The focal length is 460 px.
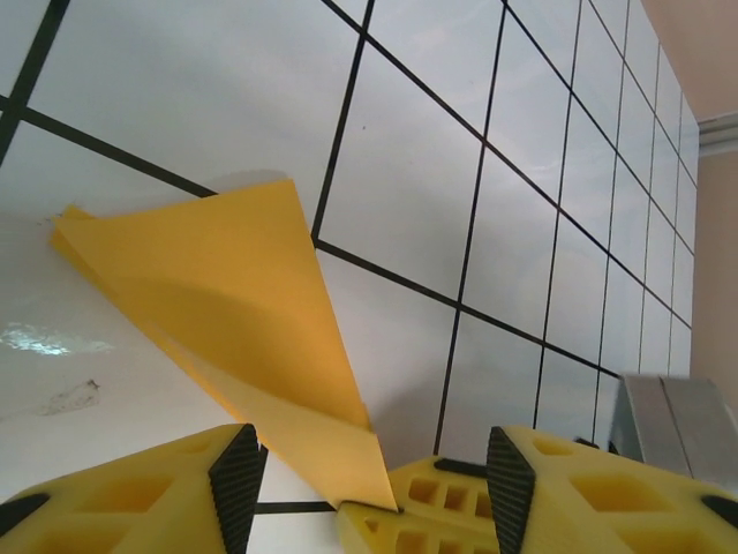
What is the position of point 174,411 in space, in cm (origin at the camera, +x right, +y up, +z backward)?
(-6.1, -4.2, -14.3)

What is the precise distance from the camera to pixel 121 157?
0.14 meters

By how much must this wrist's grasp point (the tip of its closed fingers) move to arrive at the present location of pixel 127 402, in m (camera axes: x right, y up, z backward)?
(-0.072, -0.002, -0.040)

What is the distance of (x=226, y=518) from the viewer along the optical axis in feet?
0.25

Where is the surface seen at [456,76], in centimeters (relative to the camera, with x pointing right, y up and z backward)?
(4.9, 11.2, -25.1)

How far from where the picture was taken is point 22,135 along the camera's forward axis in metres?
0.12

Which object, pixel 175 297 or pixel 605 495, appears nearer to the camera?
pixel 605 495

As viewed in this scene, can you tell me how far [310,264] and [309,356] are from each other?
0.117 feet

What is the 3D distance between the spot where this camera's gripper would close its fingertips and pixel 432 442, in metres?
0.15

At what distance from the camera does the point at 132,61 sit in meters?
0.14

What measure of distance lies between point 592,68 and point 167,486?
441mm

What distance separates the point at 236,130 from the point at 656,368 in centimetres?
49.6

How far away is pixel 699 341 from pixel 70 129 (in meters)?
0.72

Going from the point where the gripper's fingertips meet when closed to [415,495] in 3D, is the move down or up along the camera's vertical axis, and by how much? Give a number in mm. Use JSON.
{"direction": "down", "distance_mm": 48}

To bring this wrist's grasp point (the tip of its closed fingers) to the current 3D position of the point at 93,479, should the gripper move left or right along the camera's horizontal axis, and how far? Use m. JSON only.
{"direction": "left", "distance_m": 0.043}

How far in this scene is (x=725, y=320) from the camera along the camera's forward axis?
60.3cm

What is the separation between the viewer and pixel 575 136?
0.36 metres

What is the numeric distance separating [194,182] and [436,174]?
129 millimetres

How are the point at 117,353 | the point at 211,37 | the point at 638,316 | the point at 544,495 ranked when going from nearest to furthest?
the point at 544,495, the point at 117,353, the point at 211,37, the point at 638,316

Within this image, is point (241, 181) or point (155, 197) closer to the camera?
point (155, 197)

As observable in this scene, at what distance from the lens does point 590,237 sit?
0.37 m

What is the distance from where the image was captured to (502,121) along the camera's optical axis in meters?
0.28

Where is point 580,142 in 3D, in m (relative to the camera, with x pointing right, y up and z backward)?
(0.171, 0.110, -0.362)

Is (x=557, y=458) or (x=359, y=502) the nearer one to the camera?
(x=557, y=458)

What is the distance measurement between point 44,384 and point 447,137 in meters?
0.21

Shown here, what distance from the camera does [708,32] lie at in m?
0.53

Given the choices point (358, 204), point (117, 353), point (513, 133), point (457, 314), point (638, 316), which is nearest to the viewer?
point (117, 353)
